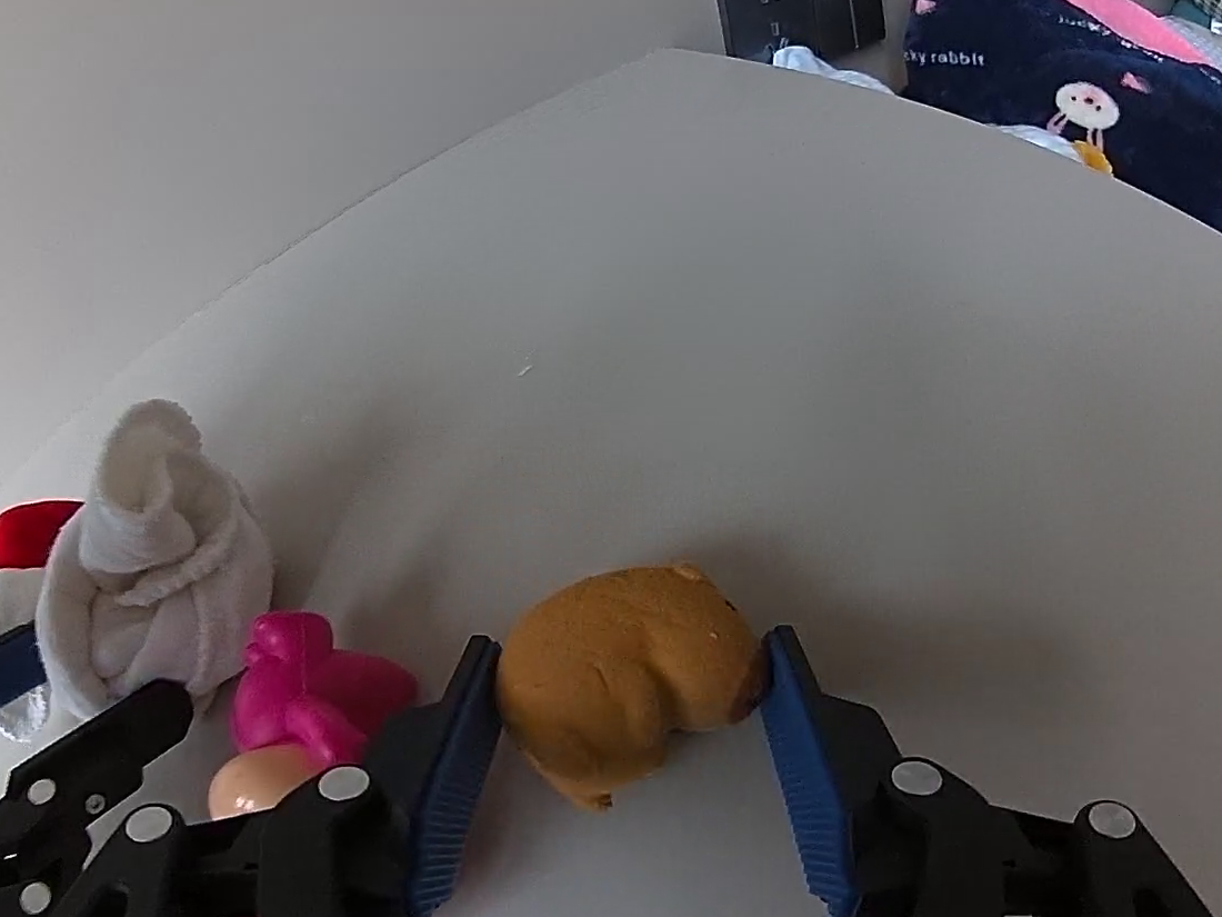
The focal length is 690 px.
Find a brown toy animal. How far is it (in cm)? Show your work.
Pixel: (630, 687)
Edges: (515, 743), (729, 602)
Size in pixels = √((729 − 515)² + (743 − 602)²) = 256 px
Physical size ≈ 4.2 cm
Depth = focal length × physical size ÷ size in pixels = 690 × 4.2 ÷ 256 = 11.3 cm
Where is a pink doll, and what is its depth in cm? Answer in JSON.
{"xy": [304, 697], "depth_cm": 10.7}
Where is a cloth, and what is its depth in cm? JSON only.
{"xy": [149, 566], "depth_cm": 12.0}
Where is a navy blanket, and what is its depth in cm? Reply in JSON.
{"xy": [1095, 89], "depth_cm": 29.6}
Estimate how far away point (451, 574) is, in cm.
15.6
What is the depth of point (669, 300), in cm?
19.9
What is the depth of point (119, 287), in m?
0.244
